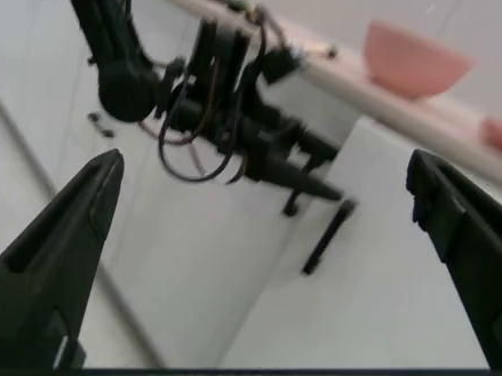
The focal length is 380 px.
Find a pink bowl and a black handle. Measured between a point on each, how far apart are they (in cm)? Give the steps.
Pink bowl: pixel (415, 68), depth ~ 45.6 cm
Black handle: pixel (95, 118), depth ~ 91.6 cm
Difference in the image plane ~ 57.0 cm
Depth difference = 91.6 - 45.6 = 46.0 cm
Distance = sqrt(difference in the image plane**2 + depth difference**2) = sqrt(57.0**2 + 46.0**2) = 73.2 cm
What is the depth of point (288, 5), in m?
1.227
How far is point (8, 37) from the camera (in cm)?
133.5
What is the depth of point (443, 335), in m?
0.391
